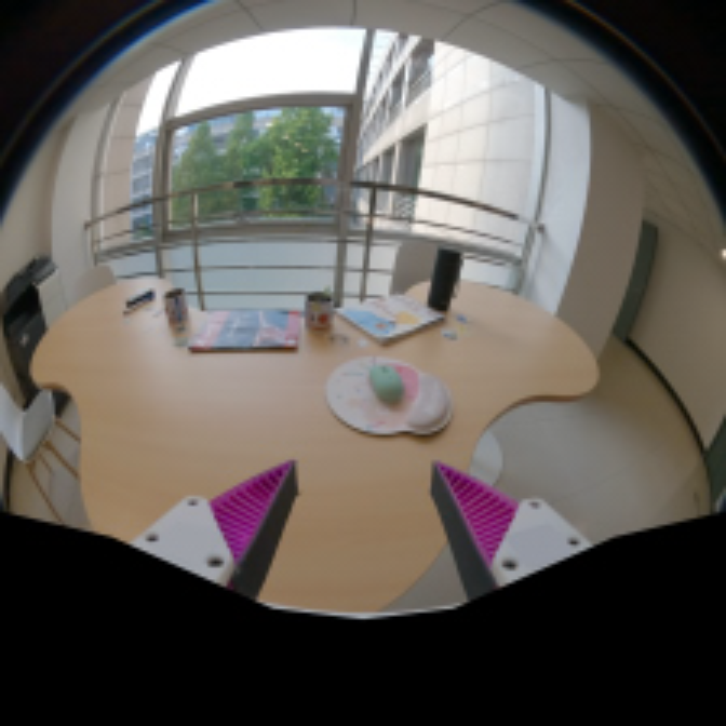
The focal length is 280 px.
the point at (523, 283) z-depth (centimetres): 212.7
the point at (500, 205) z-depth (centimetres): 217.5
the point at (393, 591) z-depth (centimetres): 25.9
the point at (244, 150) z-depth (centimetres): 143.2
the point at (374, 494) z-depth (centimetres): 38.0
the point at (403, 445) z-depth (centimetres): 46.0
